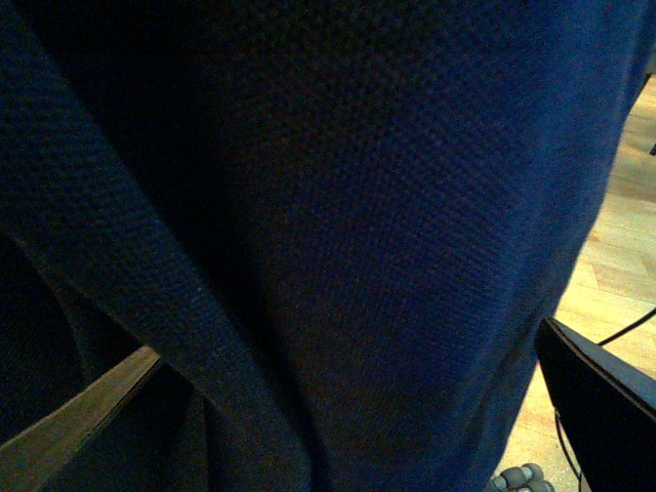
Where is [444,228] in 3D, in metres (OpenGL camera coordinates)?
(0.018, 0.004, -0.062)

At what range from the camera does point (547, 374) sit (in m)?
0.096

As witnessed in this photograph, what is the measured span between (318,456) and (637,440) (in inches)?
2.37

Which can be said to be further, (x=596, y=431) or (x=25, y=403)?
(x=25, y=403)

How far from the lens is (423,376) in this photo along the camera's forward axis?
75 millimetres

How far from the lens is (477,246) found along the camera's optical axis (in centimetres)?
6.5

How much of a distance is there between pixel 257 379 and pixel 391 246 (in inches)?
1.36

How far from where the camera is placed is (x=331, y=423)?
0.266 ft

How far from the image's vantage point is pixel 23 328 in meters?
0.097

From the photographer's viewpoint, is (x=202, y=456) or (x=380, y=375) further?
(x=202, y=456)

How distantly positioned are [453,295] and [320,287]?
0.073 feet

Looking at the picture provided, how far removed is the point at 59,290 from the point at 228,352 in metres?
0.041

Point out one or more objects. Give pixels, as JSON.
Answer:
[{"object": "thin black cable", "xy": [627, 329]}, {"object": "floor", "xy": [610, 256]}]

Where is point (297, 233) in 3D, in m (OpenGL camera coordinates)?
(-0.004, 0.003, -0.061)

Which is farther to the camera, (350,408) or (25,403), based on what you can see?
(25,403)

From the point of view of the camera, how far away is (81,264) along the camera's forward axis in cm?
5.6

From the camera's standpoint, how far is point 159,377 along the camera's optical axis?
0.077 metres

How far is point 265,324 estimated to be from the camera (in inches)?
2.82
